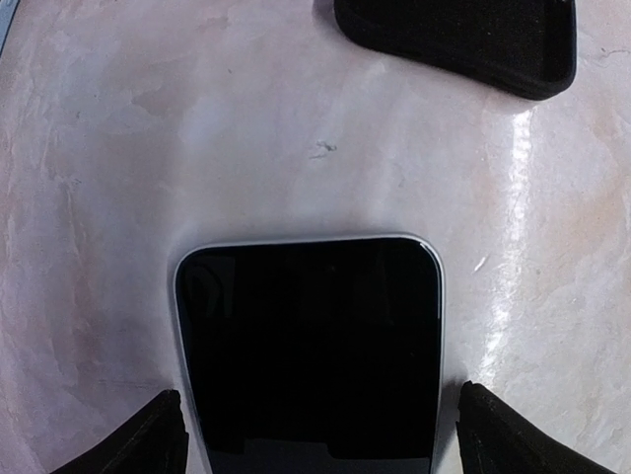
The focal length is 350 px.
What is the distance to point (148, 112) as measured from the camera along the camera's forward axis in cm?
9.5

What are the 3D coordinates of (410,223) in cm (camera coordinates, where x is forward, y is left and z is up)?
(9.4, -2.6, 0.4)

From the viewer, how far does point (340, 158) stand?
93 mm

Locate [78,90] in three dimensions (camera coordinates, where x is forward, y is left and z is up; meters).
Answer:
(0.096, 0.085, 0.052)

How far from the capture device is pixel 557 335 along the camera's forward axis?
0.093 m

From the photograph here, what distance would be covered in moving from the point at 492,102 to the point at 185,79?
0.093m

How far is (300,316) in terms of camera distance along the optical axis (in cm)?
8.9

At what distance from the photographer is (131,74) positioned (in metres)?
0.095

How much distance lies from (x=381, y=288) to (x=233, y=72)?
74 mm

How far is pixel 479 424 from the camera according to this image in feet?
0.258

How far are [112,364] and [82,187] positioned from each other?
6.1 centimetres

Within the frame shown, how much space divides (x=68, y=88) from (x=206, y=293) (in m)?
0.092

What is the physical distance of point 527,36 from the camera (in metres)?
0.084

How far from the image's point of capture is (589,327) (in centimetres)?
9.2

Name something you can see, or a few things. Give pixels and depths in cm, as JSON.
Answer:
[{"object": "phone", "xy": [309, 351], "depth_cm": 9.0}]
